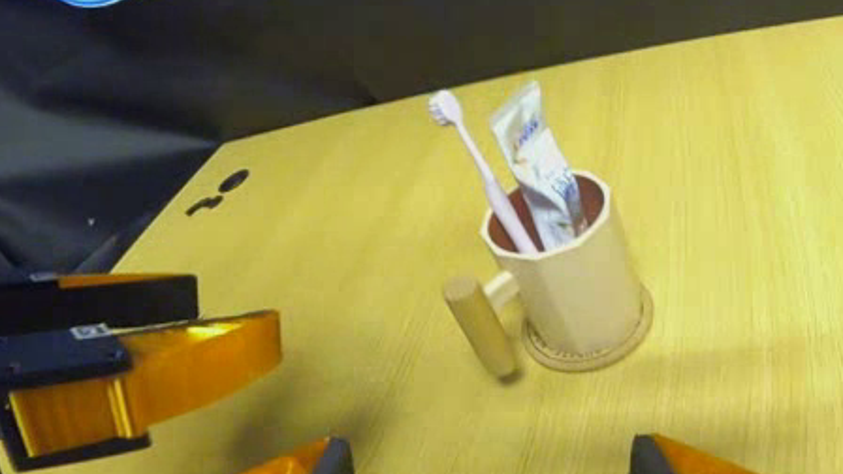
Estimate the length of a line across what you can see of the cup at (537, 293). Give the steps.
Actual size ≈ 10.2 cm
Opposite edges: (461, 328), (627, 252)
Size in pixels = √((627 − 461)² + (328 − 252)²) = 183 px
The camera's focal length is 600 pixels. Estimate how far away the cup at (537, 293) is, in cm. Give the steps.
Distance = focal length × actual size ÷ size in pixels = 600 × 10.2 ÷ 183 = 33.4 cm
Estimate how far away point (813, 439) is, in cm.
24.2
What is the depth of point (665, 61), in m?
0.601
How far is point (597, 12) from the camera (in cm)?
61.1
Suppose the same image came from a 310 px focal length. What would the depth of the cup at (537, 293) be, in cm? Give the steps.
Distance = focal length × actual size ÷ size in pixels = 310 × 10.2 ÷ 183 = 17.3 cm
